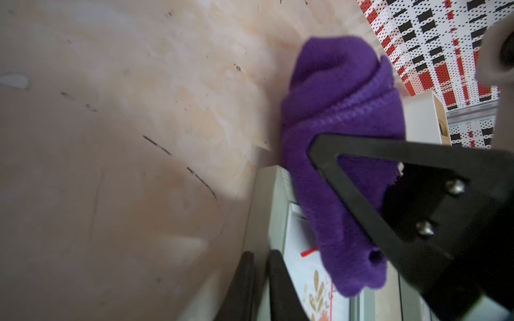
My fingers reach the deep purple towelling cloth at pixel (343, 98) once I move 5.2 centimeters right, 6.9 centimeters up and 5.1 centimeters forward.
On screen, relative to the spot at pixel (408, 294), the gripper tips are higher.
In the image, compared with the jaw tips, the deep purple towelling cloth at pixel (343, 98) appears higher.
